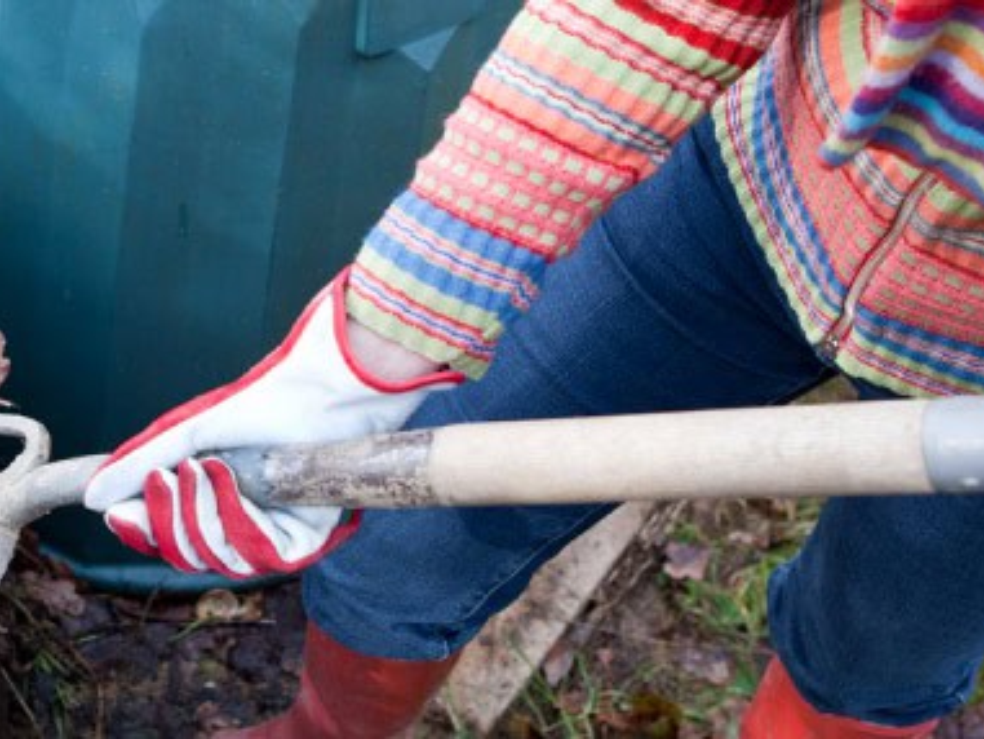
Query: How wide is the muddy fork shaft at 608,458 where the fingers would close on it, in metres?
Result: Approximately 0.038 metres.
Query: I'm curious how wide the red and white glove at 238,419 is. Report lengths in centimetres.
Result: It's about 10.2 centimetres across.
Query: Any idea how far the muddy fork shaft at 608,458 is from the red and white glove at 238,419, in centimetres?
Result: It comes to 21.7 centimetres.
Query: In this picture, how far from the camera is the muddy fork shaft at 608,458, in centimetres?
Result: That's 125.8 centimetres.
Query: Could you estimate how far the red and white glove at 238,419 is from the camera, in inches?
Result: 54.9 inches.
